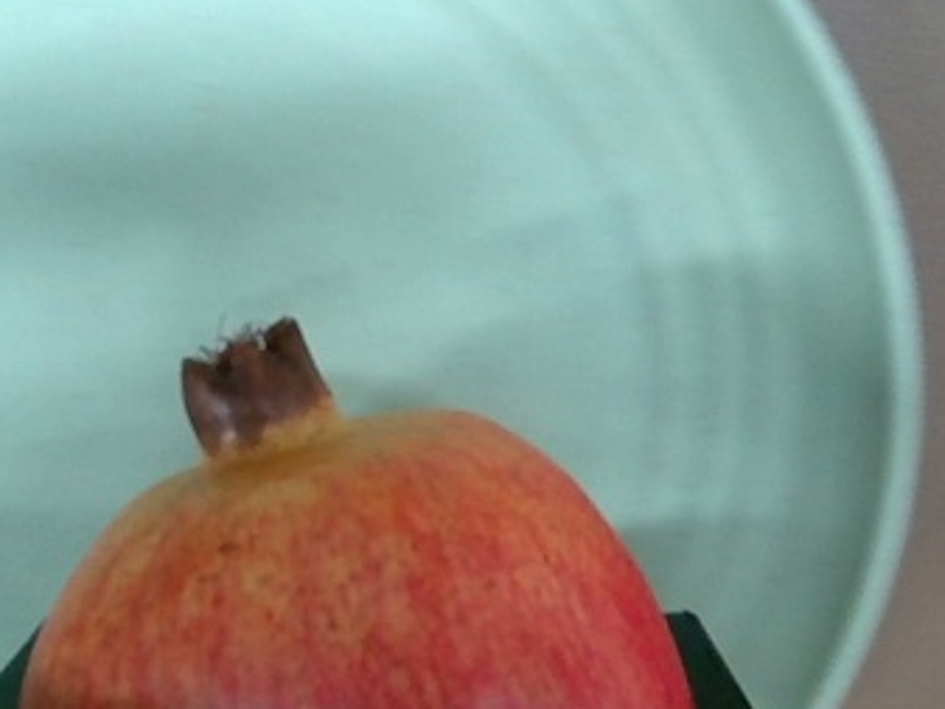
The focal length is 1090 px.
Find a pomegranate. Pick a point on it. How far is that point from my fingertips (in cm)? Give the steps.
Where the fingertips would meet: at (378, 673), depth ≈ 16.4 cm
Pomegranate: at (360, 696), depth ≈ 10.1 cm
Ahead = object depth − fingertip depth = 10.1 − 16.4 = -6.3 cm
Right of the fingertips ≈ 0.2 cm
Down from the fingertips ≈ -2.1 cm
Straight-line distance = √(ahead² + right² + down²) = √((-6.3)² + 0.2² + (-2.1)²) = 6.6 cm
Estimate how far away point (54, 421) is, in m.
0.180
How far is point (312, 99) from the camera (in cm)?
17.1
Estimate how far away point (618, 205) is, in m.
0.171
